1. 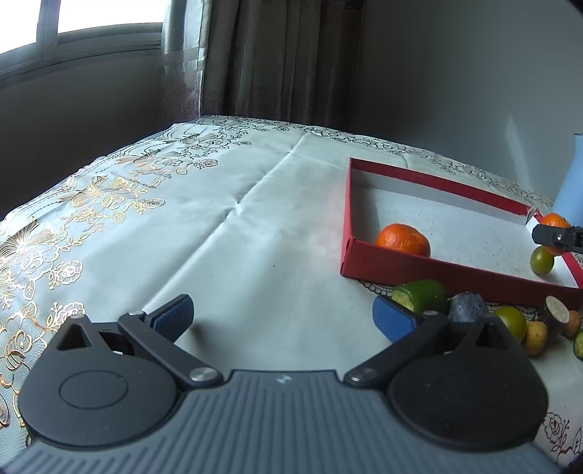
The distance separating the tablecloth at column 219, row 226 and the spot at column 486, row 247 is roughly 290 mm.
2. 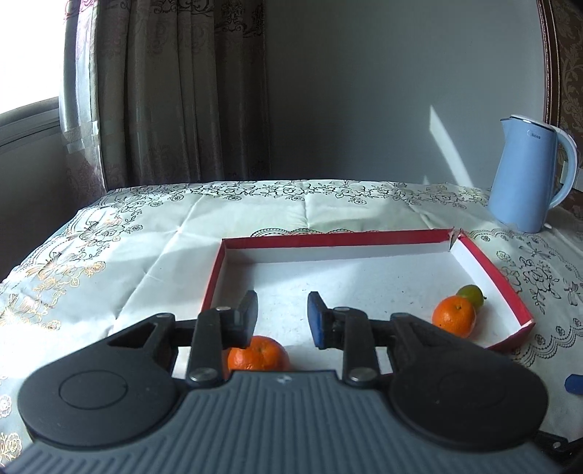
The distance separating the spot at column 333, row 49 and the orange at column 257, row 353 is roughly 1183 mm.
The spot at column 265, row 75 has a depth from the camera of 1128 mm.
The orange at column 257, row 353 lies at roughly 175 mm from the camera.
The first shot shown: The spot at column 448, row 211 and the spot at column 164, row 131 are 539 mm apart.
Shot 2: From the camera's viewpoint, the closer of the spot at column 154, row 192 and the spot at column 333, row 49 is the spot at column 154, row 192.
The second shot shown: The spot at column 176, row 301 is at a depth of 266 mm.
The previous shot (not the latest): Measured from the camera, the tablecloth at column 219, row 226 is 239 mm away.
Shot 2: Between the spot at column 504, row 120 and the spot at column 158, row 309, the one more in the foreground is the spot at column 158, row 309.
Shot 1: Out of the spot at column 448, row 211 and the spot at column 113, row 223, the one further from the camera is the spot at column 448, row 211.
